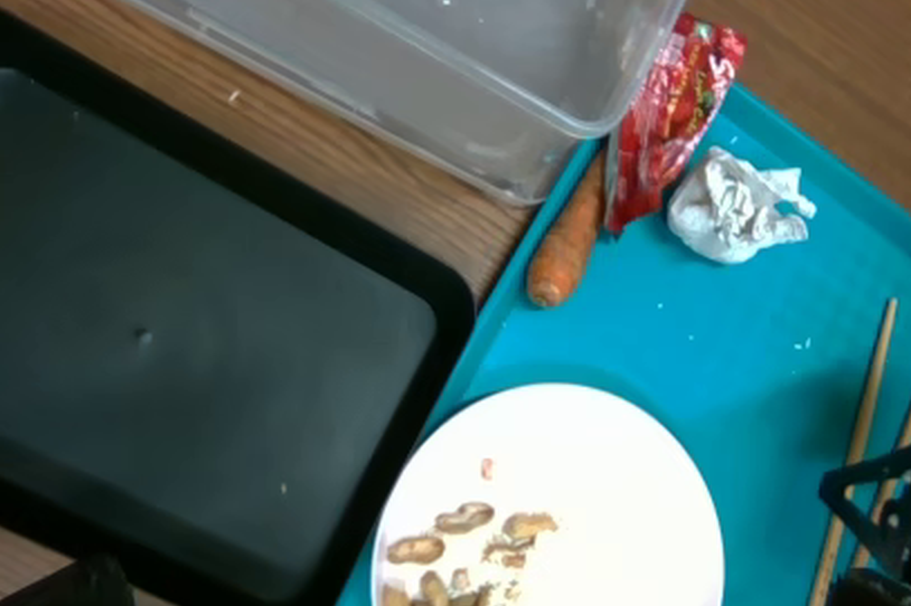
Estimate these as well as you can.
Prompt: Are the jaws located right of the teal tray at (x=730, y=347) in this frame?
Response: Nope.

Prompt: Answer left or right: which side of the red snack wrapper is the hand on in the photo?
Response: Left.

Prompt: If the red snack wrapper were slid to the teal tray at (x=730, y=347), which way would it move in the image, down or up?
Response: Down.

